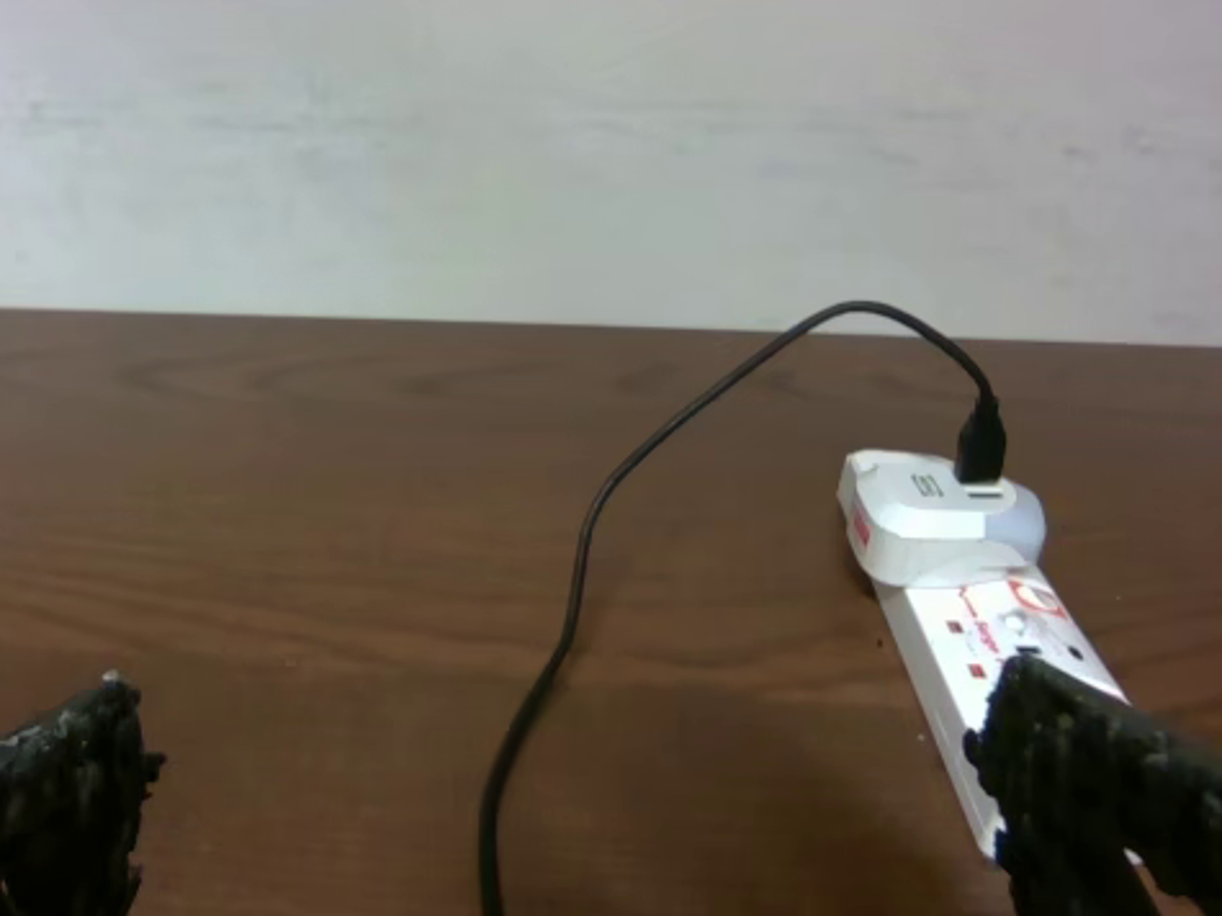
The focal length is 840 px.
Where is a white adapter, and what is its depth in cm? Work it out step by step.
Location: (948, 533)
Edge pixels: (903, 662), (1057, 597)
Span in the image = √((1057 − 903)² + (662 − 597)²) = 167 px
True span ≈ 6.8 cm
Distance = focal length × true span / span in the image = 840 × 6.8 / 167 = 34.2 cm
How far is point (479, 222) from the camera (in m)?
0.57
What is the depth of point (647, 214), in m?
0.55
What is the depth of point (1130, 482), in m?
0.43
